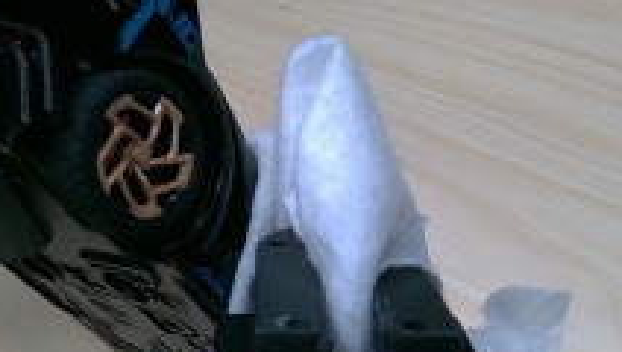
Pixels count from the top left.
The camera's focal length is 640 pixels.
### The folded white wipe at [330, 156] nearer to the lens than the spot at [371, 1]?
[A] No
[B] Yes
[B] Yes

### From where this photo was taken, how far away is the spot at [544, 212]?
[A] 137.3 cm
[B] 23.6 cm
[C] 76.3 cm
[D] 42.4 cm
[B] 23.6 cm

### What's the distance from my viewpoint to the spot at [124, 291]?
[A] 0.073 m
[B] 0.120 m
[B] 0.120 m

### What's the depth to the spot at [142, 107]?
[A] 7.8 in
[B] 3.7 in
[B] 3.7 in

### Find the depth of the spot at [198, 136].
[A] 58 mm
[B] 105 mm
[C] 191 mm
[B] 105 mm

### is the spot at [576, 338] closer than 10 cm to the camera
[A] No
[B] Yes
[A] No

